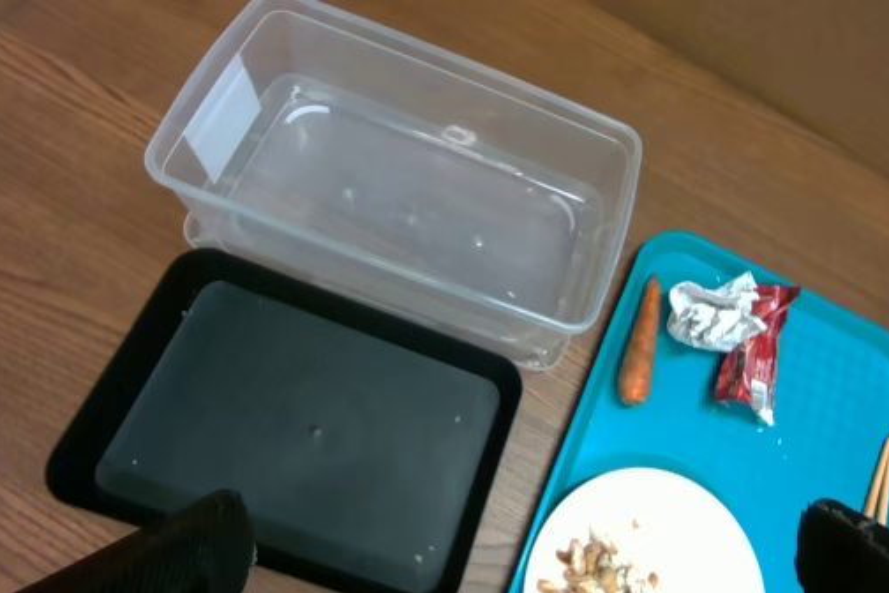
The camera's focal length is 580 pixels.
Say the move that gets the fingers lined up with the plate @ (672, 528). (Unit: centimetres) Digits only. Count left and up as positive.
[-11.5, -27.5]
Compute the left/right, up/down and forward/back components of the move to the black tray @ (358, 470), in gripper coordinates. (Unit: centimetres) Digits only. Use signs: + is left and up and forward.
[12.4, -21.1, 25.7]
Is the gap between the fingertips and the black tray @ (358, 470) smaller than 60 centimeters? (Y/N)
Y
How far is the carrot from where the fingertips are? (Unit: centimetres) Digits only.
38.8
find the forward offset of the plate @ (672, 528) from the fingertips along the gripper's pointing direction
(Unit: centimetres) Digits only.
26.4
